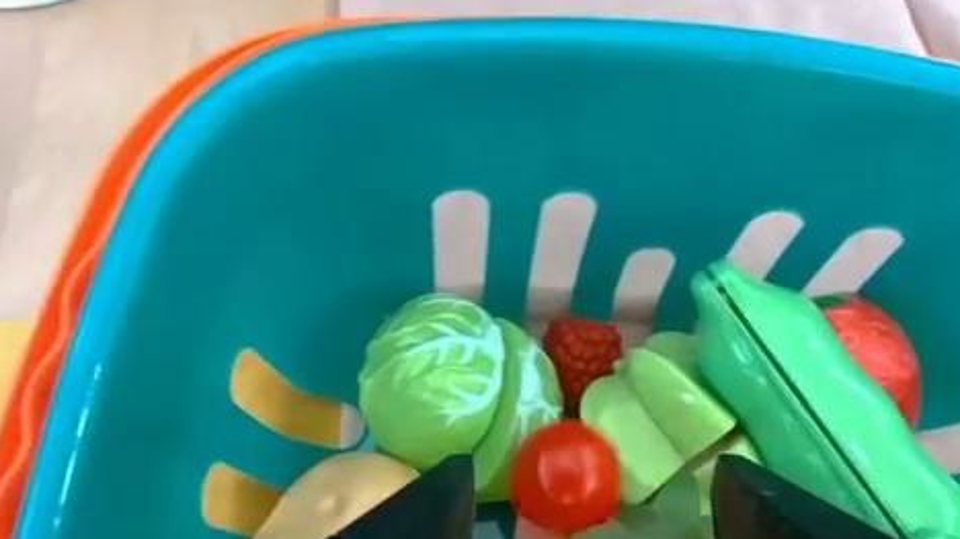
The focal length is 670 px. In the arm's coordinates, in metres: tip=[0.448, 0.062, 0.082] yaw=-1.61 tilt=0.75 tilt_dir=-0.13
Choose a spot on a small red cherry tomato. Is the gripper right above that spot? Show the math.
Small red cherry tomato: at (565, 478)
Spot straight below the gripper: (558, 524)
Error right in the picture ~ 0.001 m
Error up in the picture ~ 0.009 m
Picture right, in the arm's axes = (cos(yaw), sin(yaw)) = (cos(-1.61), sin(-1.61)) = (-0.039, -0.999)
Picture up, in the arm's axes = (-sin(yaw), cos(yaw)) = (0.999, -0.039)
Move = error right * picture right + error up * picture up = 0.001 * (-0.039, -0.999) + 0.009 * (0.999, -0.039) = (0.009, -0.001) m
Target = tip + move = (0.448, 0.062) + (0.009, -0.001) = (0.457, 0.061) m
Distance to move = sqrt(0.009**2 + (-0.001)**2) = 0.009 m
Lined up (within 0.02 m)? 0.009 < 0.02, so yes
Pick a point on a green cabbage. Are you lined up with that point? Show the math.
Green cabbage: at (435, 378)
Spot straight below the gripper: (558, 524)
Error right in the picture ~ -0.029 m
Error up in the picture ~ 0.035 m
Picture right, in the arm's axes = (cos(yaw), sin(yaw)) = (cos(-1.61), sin(-1.61)) = (-0.039, -0.999)
Picture up, in the arm's axes = (-sin(yaw), cos(yaw)) = (0.999, -0.039)
Move = error right * picture right + error up * picture up = -0.029 * (-0.039, -0.999) + 0.035 * (0.999, -0.039) = (0.036, 0.028) m
Target = tip + move = (0.448, 0.062) + (0.036, 0.028) = (0.484, 0.090) m
Distance to move = sqrt(0.036**2 + 0.028**2) = 0.046 m
Lined up (within 0.02 m)? 0.046 >= 0.02, so no
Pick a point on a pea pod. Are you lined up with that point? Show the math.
Pea pod: at (829, 427)
Spot straight below the gripper: (558, 524)
Error right in the picture ~ 0.060 m
Error up in the picture ~ 0.020 m
Picture right, in the arm's axes = (cos(yaw), sin(yaw)) = (cos(-1.61), sin(-1.61)) = (-0.039, -0.999)
Picture up, in the arm's axes = (-sin(yaw), cos(yaw)) = (0.999, -0.039)
Move = error right * picture right + error up * picture up = 0.060 * (-0.039, -0.999) + 0.020 * (0.999, -0.039) = (0.018, -0.061) m
Target = tip + move = (0.448, 0.062) + (0.018, -0.061) = (0.466, 0.001) m
Distance to move = sqrt(0.018**2 + (-0.061)**2) = 0.064 m
Lined up (within 0.02 m)? 0.064 >= 0.02, so no
